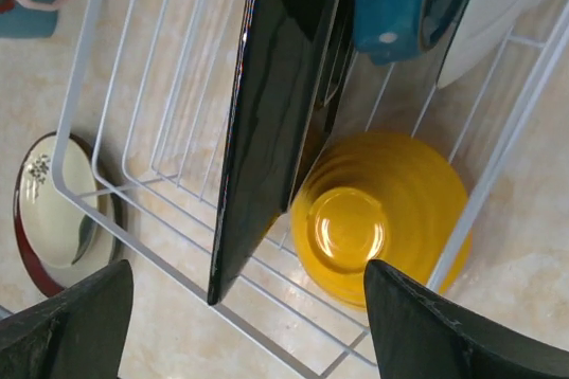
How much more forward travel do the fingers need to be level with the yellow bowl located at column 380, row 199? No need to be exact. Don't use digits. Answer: Nine centimetres
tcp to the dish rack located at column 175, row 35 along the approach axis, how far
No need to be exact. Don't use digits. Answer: Thirty-three centimetres
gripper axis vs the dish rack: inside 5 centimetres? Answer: Nope
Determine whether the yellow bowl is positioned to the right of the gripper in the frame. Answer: Yep
